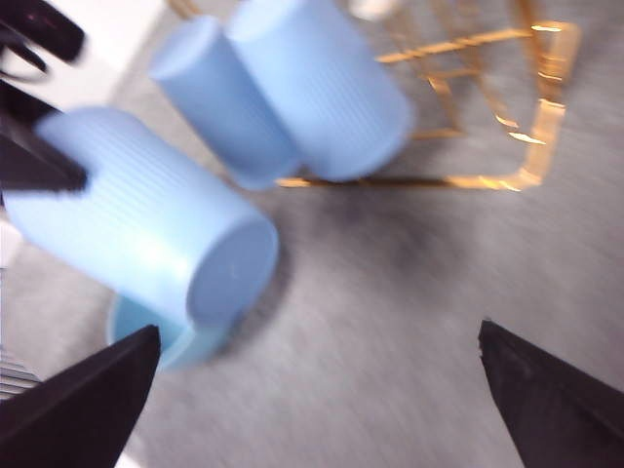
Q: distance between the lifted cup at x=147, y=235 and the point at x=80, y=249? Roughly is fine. About 33 millimetres
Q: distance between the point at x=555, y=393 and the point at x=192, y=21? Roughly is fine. About 300 millimetres
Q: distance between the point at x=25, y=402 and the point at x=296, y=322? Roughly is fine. About 247 millimetres
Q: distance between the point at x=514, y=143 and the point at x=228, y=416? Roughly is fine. About 272 millimetres
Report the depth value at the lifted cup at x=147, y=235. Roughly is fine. About 190 millimetres
